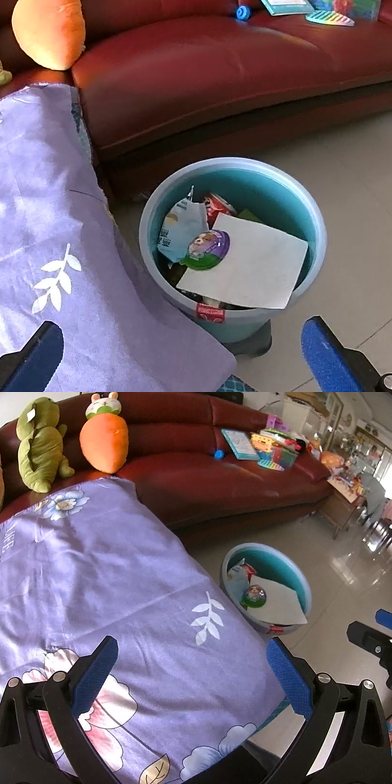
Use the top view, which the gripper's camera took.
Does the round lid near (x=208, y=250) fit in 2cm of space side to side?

Nope.

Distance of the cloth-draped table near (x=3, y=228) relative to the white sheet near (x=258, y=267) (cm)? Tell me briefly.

The 3D distance between the white sheet near (x=258, y=267) and the cloth-draped table near (x=3, y=228) comes to 31.1cm.

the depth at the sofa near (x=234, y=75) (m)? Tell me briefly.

The depth of the sofa near (x=234, y=75) is 0.616m.

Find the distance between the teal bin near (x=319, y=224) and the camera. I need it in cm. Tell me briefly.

The camera sees the teal bin near (x=319, y=224) at a depth of 33.8cm.

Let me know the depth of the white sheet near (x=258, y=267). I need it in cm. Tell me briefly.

Along the camera's viewing axis, the white sheet near (x=258, y=267) is 34.1cm out.

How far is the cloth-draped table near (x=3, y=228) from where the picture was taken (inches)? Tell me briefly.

The depth of the cloth-draped table near (x=3, y=228) is 12.2in.

